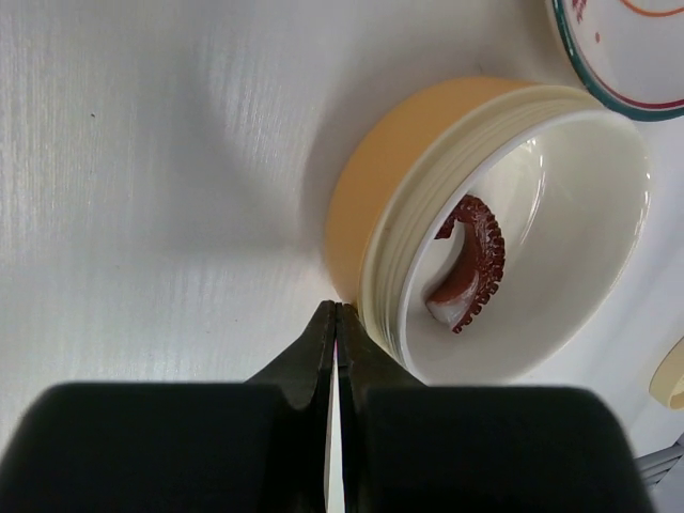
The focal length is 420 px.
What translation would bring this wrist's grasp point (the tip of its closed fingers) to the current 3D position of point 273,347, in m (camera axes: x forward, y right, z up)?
(0.032, -0.029, -0.019)

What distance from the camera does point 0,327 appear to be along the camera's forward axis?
13.0cm

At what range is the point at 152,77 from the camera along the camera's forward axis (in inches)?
4.52

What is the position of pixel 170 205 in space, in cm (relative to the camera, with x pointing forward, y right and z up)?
(13.4, -5.6, 1.8)

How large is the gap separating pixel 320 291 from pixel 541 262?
0.333ft

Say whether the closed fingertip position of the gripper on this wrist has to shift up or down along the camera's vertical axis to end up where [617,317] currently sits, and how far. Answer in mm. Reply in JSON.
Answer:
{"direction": "down", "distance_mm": 24}

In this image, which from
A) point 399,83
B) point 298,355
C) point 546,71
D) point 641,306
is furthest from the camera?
point 641,306

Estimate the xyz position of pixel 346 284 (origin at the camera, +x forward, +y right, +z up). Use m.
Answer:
(0.144, 0.001, -0.008)

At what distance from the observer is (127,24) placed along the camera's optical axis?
10.7cm

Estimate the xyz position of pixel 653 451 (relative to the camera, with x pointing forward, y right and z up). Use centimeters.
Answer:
(55.7, 41.9, -25.9)

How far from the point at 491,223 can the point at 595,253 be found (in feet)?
0.15

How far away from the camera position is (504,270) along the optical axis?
197mm

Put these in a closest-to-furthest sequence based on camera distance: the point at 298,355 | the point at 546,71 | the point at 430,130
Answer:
1. the point at 298,355
2. the point at 430,130
3. the point at 546,71

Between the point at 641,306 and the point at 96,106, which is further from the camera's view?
the point at 641,306

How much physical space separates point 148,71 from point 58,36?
0.02m

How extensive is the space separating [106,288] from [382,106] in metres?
0.11

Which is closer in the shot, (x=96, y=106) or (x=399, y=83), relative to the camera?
(x=96, y=106)

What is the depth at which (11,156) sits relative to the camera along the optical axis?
0.11 metres

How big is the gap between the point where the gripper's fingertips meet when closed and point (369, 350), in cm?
5.2

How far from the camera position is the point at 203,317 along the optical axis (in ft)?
0.52

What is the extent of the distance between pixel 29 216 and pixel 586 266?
201 millimetres

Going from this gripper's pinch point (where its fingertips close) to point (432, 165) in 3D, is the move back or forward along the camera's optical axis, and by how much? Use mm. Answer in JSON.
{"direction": "back", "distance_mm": 35}

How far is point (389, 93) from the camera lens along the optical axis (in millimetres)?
147

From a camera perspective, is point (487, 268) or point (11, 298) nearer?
point (11, 298)

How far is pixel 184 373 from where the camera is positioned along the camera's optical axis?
16.8 cm

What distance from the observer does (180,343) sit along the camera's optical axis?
16.0 centimetres

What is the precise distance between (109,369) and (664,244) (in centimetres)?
34.3
